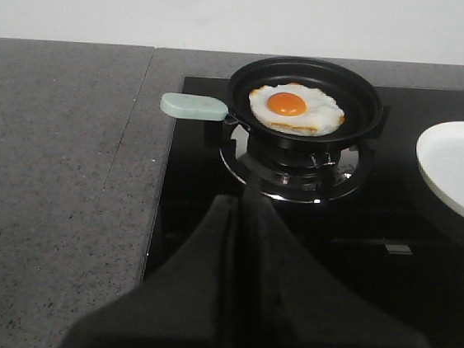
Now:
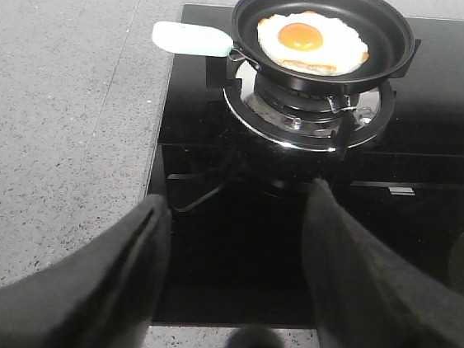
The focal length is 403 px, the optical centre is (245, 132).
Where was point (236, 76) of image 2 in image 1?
[231, 137]
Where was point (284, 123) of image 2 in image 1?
[274, 178]
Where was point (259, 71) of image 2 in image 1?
[250, 133]
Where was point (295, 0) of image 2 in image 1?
[281, 73]
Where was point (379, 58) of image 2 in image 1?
[354, 122]
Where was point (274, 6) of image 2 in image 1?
[263, 78]
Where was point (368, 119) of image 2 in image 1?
[349, 175]
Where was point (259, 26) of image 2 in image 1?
[250, 95]
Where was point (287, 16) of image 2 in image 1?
[274, 86]
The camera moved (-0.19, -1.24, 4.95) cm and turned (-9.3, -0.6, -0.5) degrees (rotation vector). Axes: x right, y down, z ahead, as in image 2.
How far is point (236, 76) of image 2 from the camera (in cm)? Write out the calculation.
In image 1: (231, 137)
Lens distortion: small
Corrected for the turn = (231, 137) rotated by (9.3, 0.6, 0.5) degrees = (235, 71)
Disparity in y = 71 − 76 = -5 px, too small to triangulate
Estimated depth ≈ 41.6 cm
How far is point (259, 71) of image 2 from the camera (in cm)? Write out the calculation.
In image 1: (250, 133)
Lens distortion: small
Corrected for the turn = (250, 133) rotated by (9.3, 0.6, 0.5) degrees = (255, 67)
Disparity in x = 255 − 259 = -4 px, too small to triangulate
Estimated depth ≈ 34.8 cm
